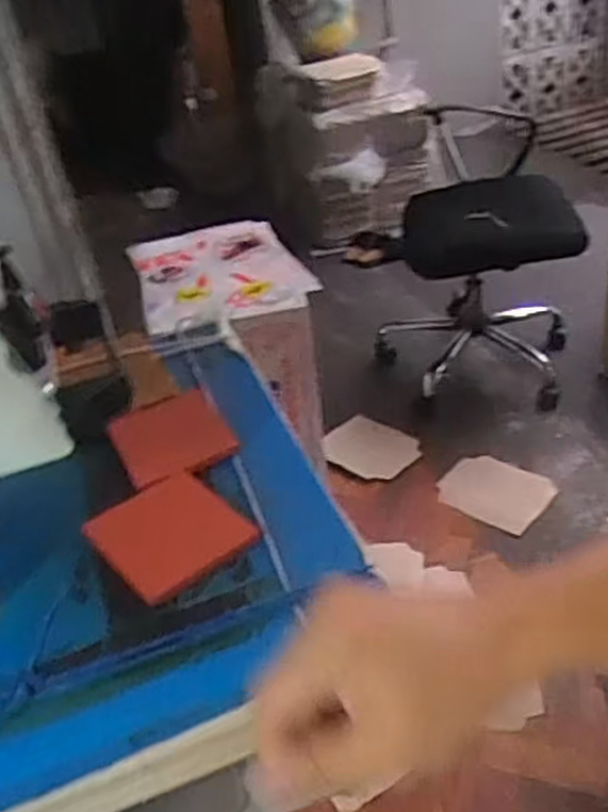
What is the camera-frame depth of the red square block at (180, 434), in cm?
59.8
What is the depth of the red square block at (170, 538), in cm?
51.2
